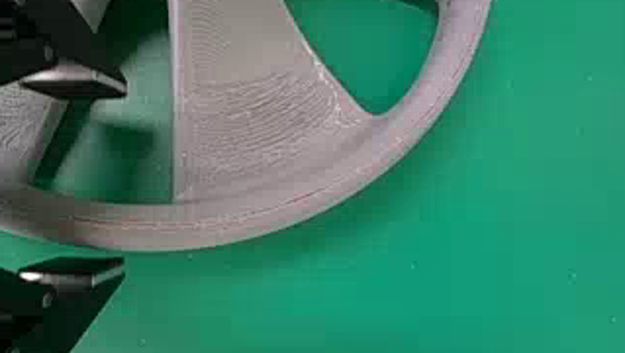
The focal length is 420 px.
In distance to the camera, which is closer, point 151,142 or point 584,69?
point 151,142

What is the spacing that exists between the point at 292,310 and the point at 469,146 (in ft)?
0.41

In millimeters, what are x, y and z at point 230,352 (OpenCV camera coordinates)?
(-36, 77, 183)

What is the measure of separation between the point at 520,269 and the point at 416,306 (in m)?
0.06

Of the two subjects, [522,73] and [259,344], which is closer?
[259,344]

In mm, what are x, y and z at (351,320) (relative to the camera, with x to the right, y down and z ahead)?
(18, 68, 198)

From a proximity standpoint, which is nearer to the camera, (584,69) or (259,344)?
(259,344)

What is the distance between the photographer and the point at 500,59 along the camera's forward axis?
238 mm

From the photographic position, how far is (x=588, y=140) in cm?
24.8

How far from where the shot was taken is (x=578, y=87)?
25.1 cm

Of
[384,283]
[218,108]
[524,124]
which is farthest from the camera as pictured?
[524,124]

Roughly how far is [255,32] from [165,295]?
0.390 feet

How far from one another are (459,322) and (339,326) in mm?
63

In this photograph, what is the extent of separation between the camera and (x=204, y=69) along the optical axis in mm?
174

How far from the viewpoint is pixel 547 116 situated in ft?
0.80

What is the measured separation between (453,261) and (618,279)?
107 mm

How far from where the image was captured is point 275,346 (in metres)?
0.19

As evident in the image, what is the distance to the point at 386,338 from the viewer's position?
202mm

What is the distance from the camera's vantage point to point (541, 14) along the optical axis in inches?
9.81

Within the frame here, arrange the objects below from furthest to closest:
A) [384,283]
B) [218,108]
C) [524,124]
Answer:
[524,124], [384,283], [218,108]

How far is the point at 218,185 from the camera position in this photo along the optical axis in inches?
6.76

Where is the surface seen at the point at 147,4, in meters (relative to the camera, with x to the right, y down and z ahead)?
(-0.076, -0.079, 0.192)

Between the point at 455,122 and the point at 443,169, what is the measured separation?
0.087 ft
